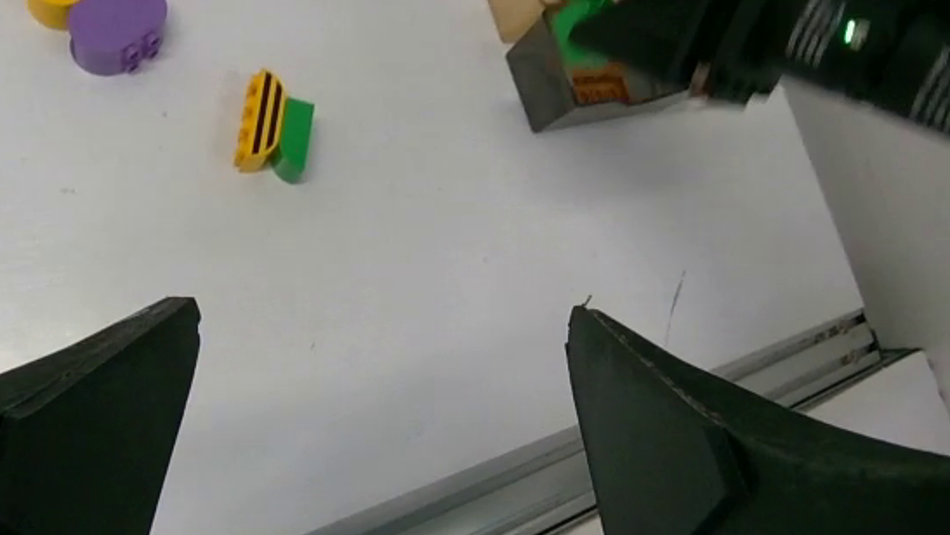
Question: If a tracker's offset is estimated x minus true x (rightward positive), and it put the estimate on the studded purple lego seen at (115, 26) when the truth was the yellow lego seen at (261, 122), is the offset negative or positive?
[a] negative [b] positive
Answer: a

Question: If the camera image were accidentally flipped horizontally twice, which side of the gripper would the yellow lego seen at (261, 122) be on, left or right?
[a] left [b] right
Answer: a

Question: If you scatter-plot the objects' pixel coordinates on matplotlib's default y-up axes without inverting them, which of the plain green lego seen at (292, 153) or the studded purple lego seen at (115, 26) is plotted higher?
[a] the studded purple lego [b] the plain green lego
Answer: b

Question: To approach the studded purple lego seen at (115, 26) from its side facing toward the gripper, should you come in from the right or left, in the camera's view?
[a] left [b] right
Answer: b

